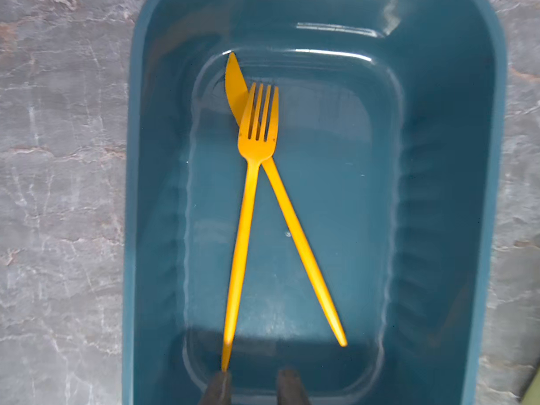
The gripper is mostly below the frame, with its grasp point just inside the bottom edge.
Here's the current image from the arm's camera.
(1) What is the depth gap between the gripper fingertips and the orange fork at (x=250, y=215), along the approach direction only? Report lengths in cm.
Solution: 11.3
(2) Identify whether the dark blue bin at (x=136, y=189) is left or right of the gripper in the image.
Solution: left
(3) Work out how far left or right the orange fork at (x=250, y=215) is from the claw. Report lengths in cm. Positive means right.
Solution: 0.4
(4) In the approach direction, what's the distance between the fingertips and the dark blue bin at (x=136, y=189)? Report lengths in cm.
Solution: 6.4
